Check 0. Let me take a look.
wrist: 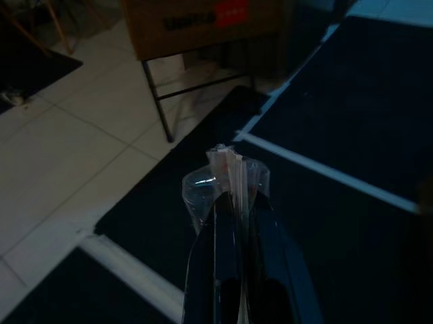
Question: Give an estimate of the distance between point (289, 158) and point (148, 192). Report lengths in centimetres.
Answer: 52.1

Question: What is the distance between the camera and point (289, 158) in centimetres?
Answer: 99.7

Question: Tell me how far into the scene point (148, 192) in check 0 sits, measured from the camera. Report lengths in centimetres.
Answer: 97.1

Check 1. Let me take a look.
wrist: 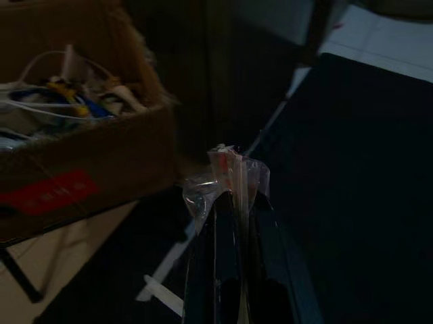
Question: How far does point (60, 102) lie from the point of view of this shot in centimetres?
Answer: 43.6

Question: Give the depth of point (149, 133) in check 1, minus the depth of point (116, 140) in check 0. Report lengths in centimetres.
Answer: -84.3

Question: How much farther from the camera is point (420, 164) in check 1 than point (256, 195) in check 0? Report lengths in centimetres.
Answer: 79.2

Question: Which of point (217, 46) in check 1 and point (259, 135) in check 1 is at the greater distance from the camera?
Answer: point (259, 135) in check 1

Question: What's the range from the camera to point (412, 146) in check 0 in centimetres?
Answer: 96.9

